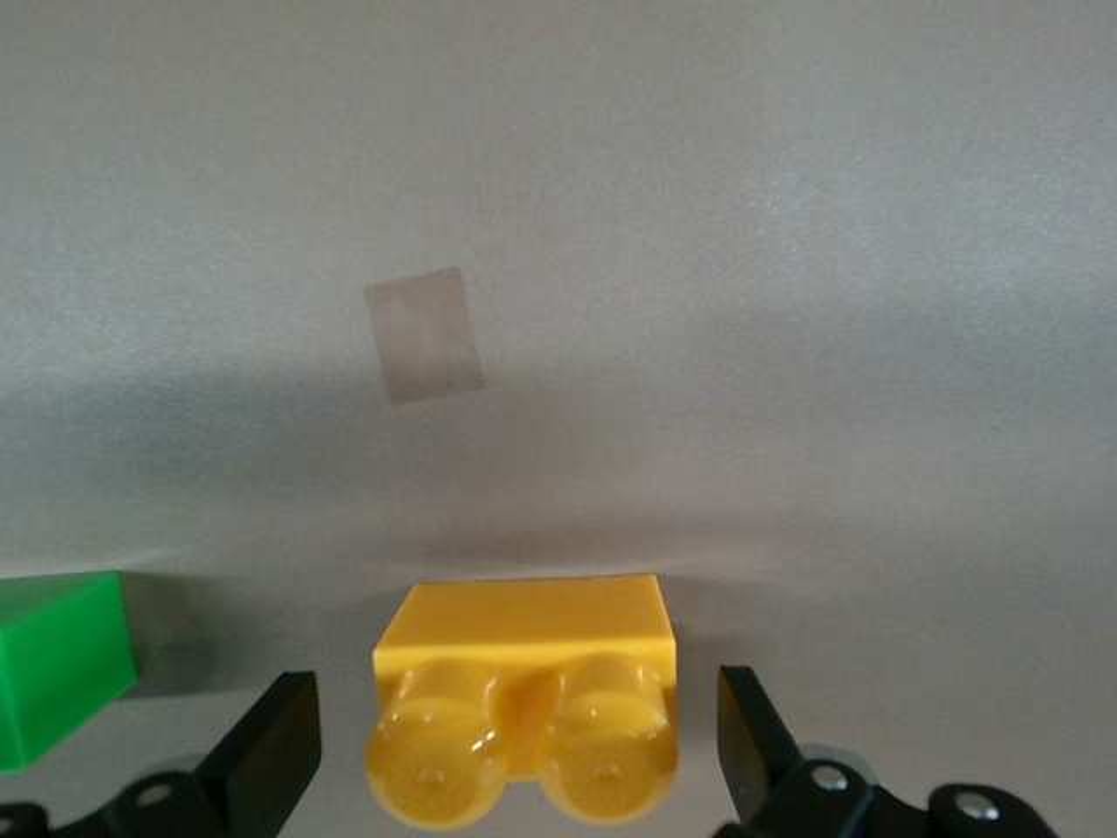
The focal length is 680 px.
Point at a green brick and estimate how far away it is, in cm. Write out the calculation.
Position in the image: (61, 662)
Edges: (68, 575), (68, 735)
Size in the image = 735 - 575 = 160 px
Physical size: about 3.8 cm
Depth = focal length * physical size / size in the image = 680 * 3.8 / 160 = 16.1 cm
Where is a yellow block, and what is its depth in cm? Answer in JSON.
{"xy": [524, 690], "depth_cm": 13.7}
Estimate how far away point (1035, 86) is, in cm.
15.7
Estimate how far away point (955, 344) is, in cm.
16.5
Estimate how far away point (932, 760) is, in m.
0.18
